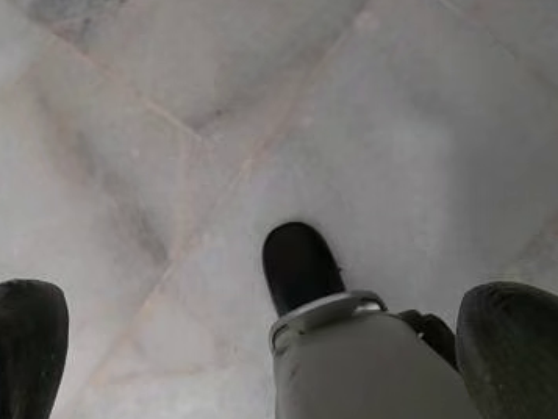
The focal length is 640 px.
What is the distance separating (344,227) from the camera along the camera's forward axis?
66.3cm

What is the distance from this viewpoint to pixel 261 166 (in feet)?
2.19

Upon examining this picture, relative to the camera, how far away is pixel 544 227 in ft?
2.16

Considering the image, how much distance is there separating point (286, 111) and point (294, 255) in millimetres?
148

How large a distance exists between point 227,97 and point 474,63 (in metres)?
0.25

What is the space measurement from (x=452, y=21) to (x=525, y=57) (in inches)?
3.15

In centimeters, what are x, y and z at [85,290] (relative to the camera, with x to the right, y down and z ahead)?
(-21.0, 8.7, 67.1)

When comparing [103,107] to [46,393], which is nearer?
[46,393]

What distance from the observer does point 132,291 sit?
0.67 meters

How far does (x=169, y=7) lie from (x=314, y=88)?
0.17 m

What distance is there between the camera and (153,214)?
0.67 metres

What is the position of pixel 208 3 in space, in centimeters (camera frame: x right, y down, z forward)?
(-7.4, -21.2, 67.1)

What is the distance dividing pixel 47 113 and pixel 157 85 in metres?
0.12

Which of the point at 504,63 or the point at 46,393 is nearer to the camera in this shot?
the point at 46,393

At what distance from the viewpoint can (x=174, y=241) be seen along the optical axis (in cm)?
66.8

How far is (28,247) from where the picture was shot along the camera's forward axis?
2.210ft

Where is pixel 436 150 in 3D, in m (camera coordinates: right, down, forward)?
(0.157, -0.058, 0.662)

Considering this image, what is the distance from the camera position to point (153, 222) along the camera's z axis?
669 mm

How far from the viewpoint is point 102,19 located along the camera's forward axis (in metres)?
0.67

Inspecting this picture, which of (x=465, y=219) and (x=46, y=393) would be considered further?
(x=465, y=219)

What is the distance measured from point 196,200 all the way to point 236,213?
0.147 ft
